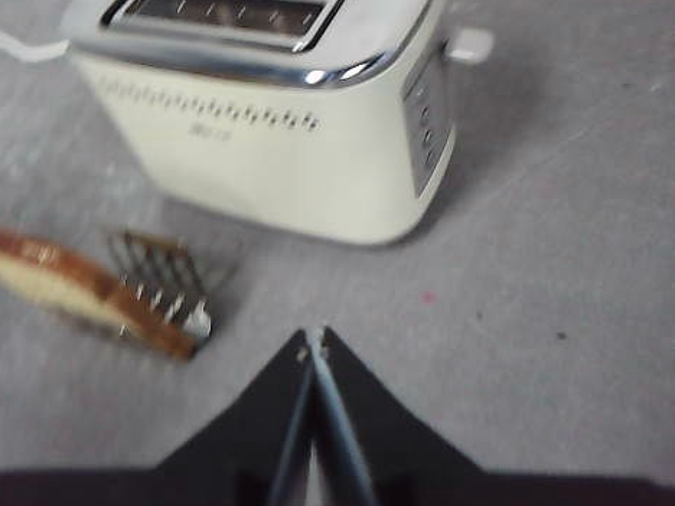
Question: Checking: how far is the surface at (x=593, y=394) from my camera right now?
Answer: 411 mm

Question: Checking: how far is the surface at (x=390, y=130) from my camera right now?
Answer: 395 mm

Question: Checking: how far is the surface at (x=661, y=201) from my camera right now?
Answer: 479 mm

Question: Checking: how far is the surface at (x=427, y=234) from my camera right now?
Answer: 500 mm

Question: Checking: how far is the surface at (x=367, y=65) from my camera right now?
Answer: 354 mm

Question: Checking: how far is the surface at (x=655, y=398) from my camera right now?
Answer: 403 mm

